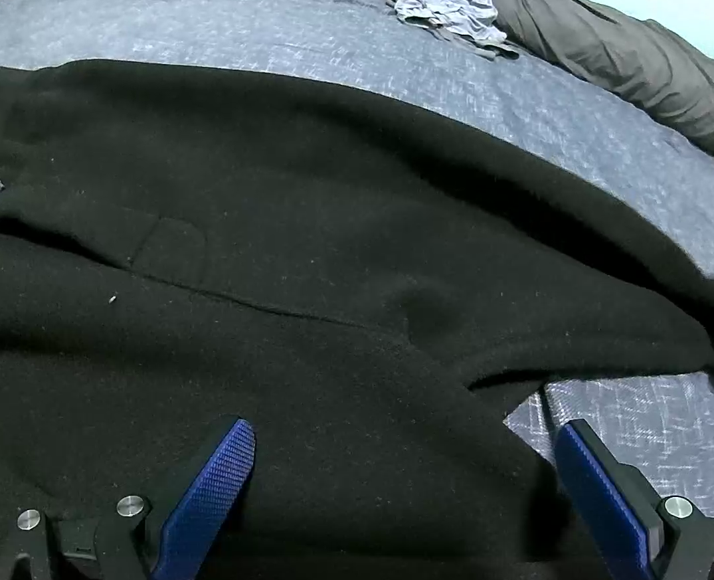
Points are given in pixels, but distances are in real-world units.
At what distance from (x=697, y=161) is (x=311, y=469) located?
917 millimetres

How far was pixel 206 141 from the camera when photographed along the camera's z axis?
183 mm

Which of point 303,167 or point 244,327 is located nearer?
point 244,327

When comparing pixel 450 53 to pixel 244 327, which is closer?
pixel 244 327

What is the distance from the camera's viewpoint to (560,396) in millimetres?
159

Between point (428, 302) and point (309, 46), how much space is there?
1.051 ft

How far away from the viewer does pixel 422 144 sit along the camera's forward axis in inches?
7.60

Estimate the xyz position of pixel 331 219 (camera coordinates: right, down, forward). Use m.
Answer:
(-0.011, -0.030, 0.171)

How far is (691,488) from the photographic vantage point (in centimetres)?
14.4

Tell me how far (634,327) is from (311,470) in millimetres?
181

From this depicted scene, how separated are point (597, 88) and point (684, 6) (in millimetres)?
559

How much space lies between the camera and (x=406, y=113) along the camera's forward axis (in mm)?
191

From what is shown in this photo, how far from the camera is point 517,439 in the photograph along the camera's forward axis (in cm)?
12.3

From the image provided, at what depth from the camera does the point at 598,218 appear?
199mm

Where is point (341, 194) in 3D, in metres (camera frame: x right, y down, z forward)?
(-0.008, -0.043, 0.184)

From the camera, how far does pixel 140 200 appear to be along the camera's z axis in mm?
157

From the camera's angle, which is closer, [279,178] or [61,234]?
[61,234]

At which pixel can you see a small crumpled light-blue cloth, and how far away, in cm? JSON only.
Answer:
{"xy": [448, 8], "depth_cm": 55.3}

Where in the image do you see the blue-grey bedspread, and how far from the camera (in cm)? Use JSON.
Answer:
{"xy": [535, 95], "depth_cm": 46.7}
